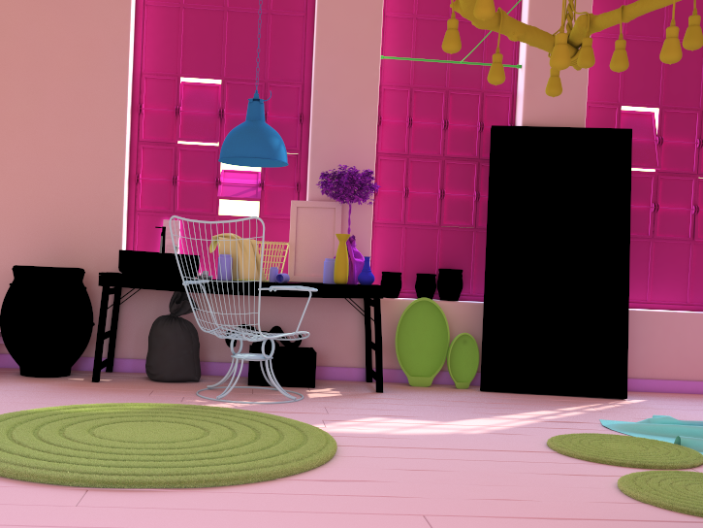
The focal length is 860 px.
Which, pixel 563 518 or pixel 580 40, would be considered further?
pixel 580 40

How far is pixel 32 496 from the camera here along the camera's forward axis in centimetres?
318

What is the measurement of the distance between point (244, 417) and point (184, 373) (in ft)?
5.84

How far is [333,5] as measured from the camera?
7.20 m

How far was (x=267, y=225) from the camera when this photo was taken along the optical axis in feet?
24.1

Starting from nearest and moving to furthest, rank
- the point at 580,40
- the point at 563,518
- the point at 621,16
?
1. the point at 563,518
2. the point at 621,16
3. the point at 580,40

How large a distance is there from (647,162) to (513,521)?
204 inches

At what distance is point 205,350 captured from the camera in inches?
278

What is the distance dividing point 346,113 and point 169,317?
2.24 metres

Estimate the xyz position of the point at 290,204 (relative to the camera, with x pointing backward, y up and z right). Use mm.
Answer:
(-7351, 507, -523)

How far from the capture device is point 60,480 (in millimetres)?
3355

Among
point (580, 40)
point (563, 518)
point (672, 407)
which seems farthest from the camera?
point (672, 407)

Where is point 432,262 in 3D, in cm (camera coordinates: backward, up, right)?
(-751, 1, 70)

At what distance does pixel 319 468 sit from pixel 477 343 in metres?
3.64

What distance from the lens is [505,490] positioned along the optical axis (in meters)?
3.68

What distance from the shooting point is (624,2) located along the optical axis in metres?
7.70

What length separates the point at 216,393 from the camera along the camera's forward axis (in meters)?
6.04

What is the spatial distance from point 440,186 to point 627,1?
2.30 m

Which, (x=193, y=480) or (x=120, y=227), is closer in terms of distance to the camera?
(x=193, y=480)

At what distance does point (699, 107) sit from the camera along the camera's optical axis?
778cm

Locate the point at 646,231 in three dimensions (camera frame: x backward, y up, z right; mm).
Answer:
(-7717, 282, 2599)

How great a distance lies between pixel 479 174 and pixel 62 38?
3.64 meters

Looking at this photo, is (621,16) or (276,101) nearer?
(621,16)
